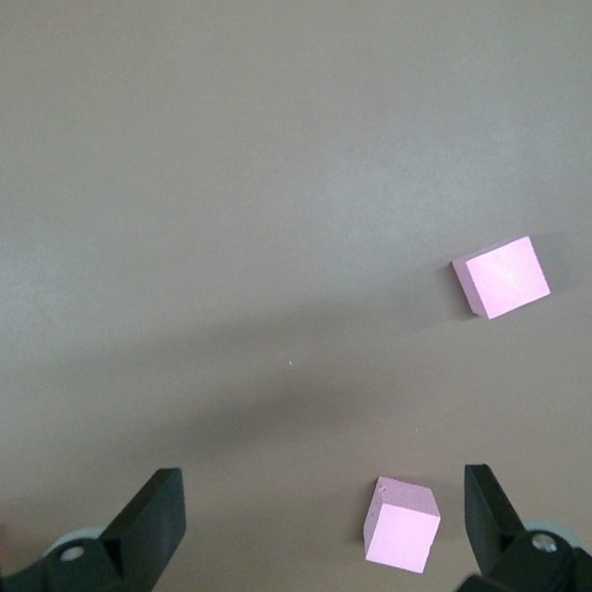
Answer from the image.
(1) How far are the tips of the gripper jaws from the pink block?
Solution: Roughly 0.343 m
